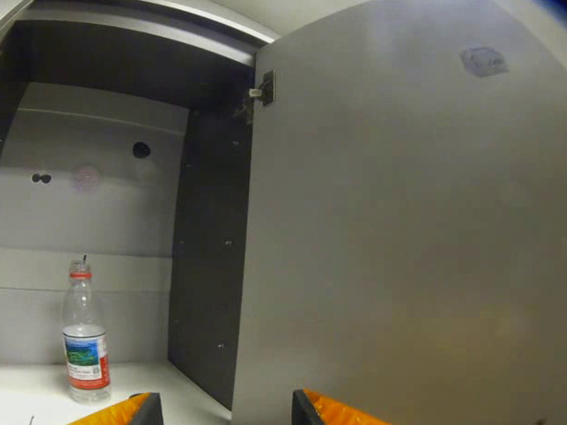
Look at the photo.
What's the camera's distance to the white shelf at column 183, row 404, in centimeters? Estimated at 31.8 centimeters.
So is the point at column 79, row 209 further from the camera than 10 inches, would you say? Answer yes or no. yes
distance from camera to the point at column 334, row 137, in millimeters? About 254 millimeters.
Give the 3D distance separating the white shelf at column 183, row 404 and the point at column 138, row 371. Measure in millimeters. It comes to 142 millimeters.
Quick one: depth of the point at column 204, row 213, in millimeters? Maybe 442 millimeters.
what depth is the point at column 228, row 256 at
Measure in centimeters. About 37.0 centimeters.
